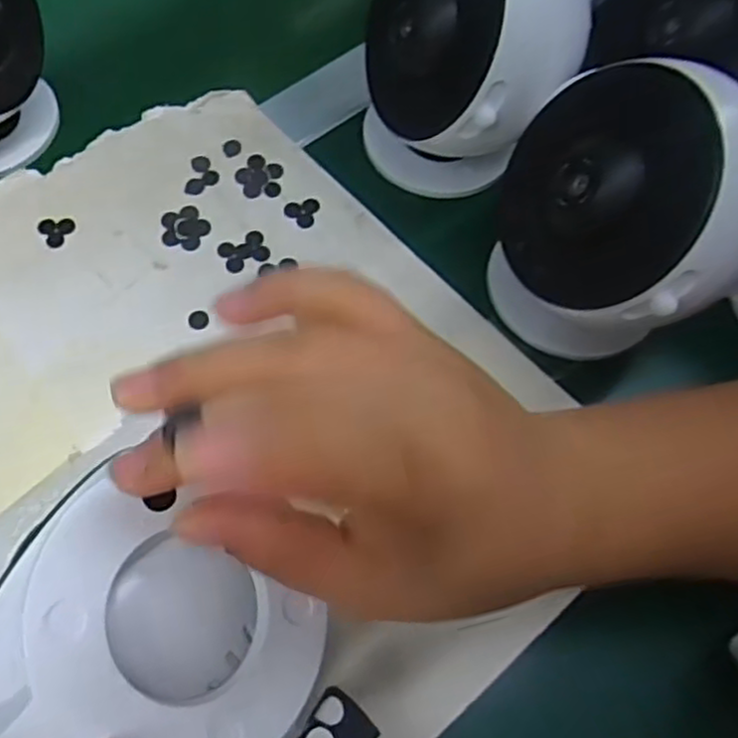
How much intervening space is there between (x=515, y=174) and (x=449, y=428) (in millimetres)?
207

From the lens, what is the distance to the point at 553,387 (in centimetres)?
35.8

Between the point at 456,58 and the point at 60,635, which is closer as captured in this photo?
the point at 60,635

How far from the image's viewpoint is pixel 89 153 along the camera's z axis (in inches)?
15.34

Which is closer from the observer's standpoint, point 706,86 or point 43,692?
point 43,692

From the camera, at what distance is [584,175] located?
29.9 centimetres

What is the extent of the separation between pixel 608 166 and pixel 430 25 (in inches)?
4.35

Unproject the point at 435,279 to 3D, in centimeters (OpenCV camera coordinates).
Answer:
(3.3, -4.6, 37.7)

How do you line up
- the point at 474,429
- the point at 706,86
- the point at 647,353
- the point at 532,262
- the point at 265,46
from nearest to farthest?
the point at 474,429
the point at 706,86
the point at 532,262
the point at 647,353
the point at 265,46

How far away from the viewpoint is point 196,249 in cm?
37.6

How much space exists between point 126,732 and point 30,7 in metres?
0.362

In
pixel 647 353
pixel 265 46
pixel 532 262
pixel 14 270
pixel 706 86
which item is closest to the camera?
pixel 706 86

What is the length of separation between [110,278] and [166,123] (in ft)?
0.333

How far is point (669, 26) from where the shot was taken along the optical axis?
351mm

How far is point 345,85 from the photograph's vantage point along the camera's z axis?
0.427m

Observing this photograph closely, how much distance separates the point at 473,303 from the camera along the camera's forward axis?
376 mm

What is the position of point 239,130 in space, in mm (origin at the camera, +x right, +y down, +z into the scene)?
(-74, -136, 409)

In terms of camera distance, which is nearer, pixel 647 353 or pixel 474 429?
pixel 474 429

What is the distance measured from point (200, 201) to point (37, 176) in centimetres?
9.0

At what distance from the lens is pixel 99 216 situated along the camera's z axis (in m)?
0.376

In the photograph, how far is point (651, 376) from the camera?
0.403 m

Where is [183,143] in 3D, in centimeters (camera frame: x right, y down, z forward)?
(-10.4, -12.7, 40.0)

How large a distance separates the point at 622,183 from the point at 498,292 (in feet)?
0.302
